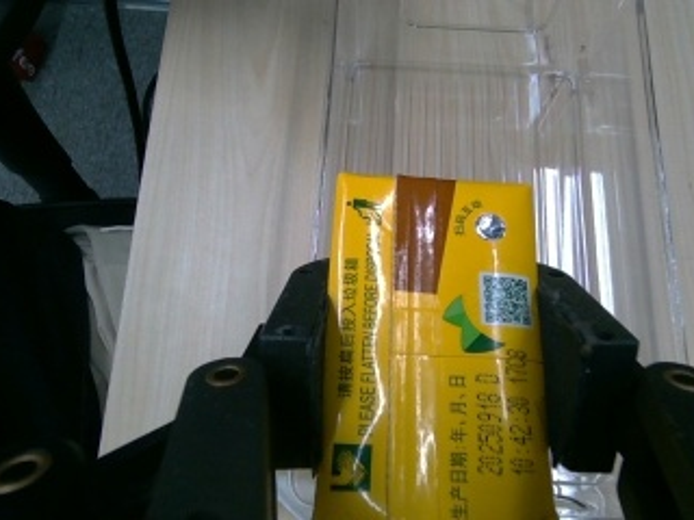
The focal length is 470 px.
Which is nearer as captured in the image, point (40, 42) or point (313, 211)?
point (313, 211)

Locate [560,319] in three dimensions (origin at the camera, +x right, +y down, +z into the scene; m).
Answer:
(0.031, 0.009, 0.067)

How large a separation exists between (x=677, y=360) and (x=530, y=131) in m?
0.163

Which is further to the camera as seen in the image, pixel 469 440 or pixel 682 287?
pixel 682 287

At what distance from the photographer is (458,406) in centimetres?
6.9

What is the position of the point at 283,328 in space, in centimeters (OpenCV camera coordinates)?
(-0.9, 1.0, 6.9)

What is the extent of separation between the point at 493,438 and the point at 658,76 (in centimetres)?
34.1

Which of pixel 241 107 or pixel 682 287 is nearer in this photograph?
pixel 682 287

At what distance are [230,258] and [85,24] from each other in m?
1.167

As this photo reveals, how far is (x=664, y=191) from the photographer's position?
0.282 meters

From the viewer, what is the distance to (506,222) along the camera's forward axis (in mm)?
76

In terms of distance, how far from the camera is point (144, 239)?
0.289 meters

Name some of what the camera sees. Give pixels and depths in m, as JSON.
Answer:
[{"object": "yellow carton", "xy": [430, 358], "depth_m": 0.071}, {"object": "tray", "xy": [590, 131], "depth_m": 0.296}]

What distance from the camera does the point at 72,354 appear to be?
356mm

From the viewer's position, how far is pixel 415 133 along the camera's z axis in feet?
0.989

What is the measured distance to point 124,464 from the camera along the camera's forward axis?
60 mm

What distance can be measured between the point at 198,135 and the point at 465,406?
0.926ft

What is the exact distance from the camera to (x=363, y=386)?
7.3 cm
